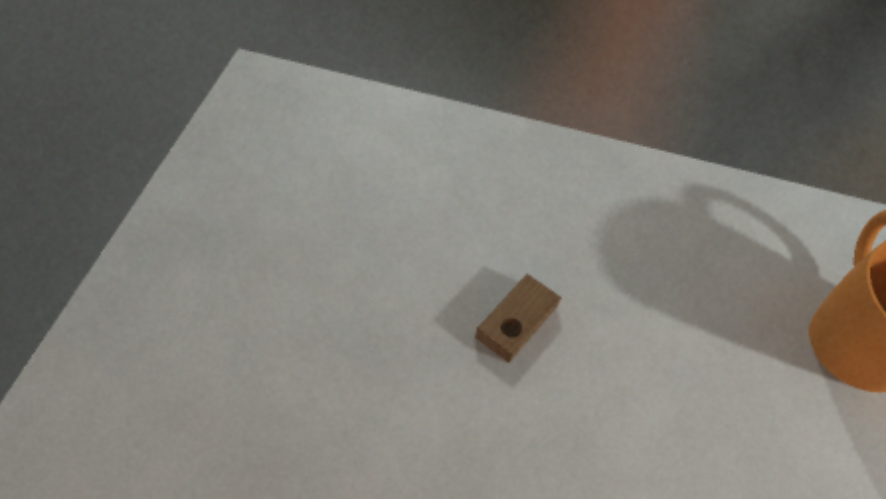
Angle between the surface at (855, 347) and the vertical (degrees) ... 6°
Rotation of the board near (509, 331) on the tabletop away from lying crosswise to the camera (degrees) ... 51°
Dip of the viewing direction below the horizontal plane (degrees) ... 57°
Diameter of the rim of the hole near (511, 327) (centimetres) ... 1.6 cm
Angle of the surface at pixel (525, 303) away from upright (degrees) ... 90°
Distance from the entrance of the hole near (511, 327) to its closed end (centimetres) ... 0.9 cm
